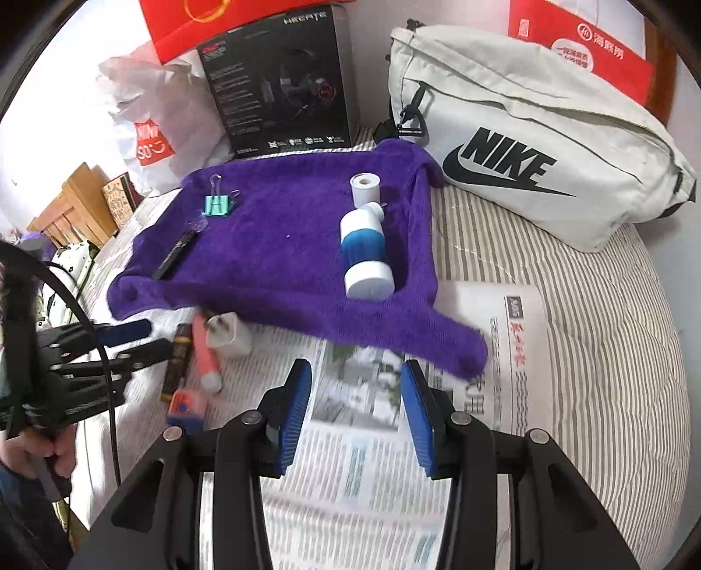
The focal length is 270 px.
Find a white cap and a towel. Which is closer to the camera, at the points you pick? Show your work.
White cap: at (368, 279), depth ~ 18.7 cm
Towel: at (268, 262), depth ~ 24.8 cm
Compare the depths: 18.7 < 24.8
Closer to the camera: white cap
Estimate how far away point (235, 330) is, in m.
0.185
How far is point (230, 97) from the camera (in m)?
0.292
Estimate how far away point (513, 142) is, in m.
0.190
